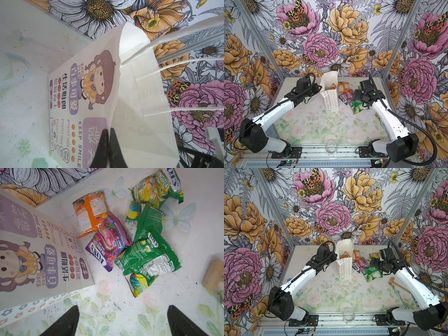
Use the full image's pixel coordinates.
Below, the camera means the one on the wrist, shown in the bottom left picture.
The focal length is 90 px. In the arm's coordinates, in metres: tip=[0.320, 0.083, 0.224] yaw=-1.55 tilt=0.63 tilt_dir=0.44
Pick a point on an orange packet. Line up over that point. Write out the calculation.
Orange packet: pixel (90, 212)
Spot straight below the gripper: (140, 281)
Gap right in the image ≈ -0.169 m
Gap up in the image ≈ 0.219 m
Image right, in the arm's axes = (cos(yaw), sin(yaw)) = (cos(-1.55), sin(-1.55)) = (0.021, -1.000)
Image up, in the arm's axes = (-sin(yaw), cos(yaw)) = (1.000, 0.021)
Move = gap right · image right + gap up · image up = -0.169 · (0.021, -1.000) + 0.219 · (1.000, 0.021) = (0.215, 0.174) m
Goal = tip + move = (0.320, 0.083) + (0.215, 0.174) = (0.535, 0.257) m
Distance to move = √(0.215² + 0.174²) = 0.277 m
Lined up to begin with (within 0.02 m)? 0.277 ≥ 0.02, so no
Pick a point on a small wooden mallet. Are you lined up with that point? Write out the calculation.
Small wooden mallet: pixel (215, 274)
Spot straight below the gripper: (140, 281)
Gap right in the image ≈ 0.183 m
Gap up in the image ≈ 0.024 m
Image right, in the arm's axes = (cos(yaw), sin(yaw)) = (cos(-1.55), sin(-1.55)) = (0.021, -1.000)
Image up, in the arm's axes = (-sin(yaw), cos(yaw)) = (1.000, 0.021)
Move = gap right · image right + gap up · image up = 0.183 · (0.021, -1.000) + 0.024 · (1.000, 0.021) = (0.028, -0.182) m
Goal = tip + move = (0.320, 0.083) + (0.028, -0.182) = (0.348, -0.099) m
Distance to move = √(0.028² + (-0.182)²) = 0.184 m
Lined up (within 0.02 m)? 0.184 ≥ 0.02, so no
